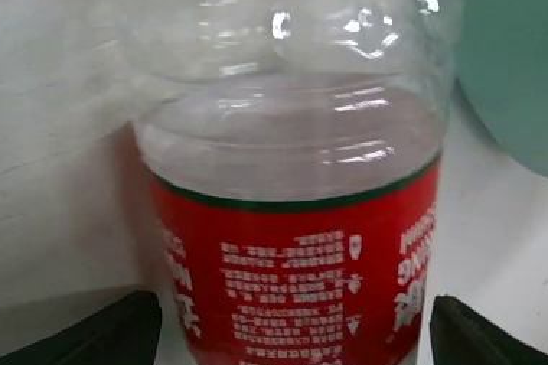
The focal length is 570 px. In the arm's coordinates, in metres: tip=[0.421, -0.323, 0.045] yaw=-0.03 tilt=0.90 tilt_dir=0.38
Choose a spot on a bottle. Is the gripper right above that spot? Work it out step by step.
Bottle: at (280, 309)
Spot straight below the gripper: (291, 305)
Error right in the picture ≈ -0.027 m
Error up in the picture ≈ 0.028 m
Picture right, in the arm's axes = (cos(yaw), sin(yaw)) = (cos(-0.03), sin(-0.03)) = (1.000, -0.030)
Picture up, in the arm's axes = (-sin(yaw), cos(yaw)) = (0.030, 1.000)
Move = error right · picture right + error up · picture up = -0.027 · (1.000, -0.030) + 0.028 · (0.030, 1.000) = (-0.026, 0.029) m
Target = tip + move = (0.421, -0.323) + (-0.026, 0.029) = (0.395, -0.294) m
Length of the move = √((-0.026)² + 0.029²) = 0.039 m
Lined up (within 0.02 m)? 0.039 ≥ 0.02, so no
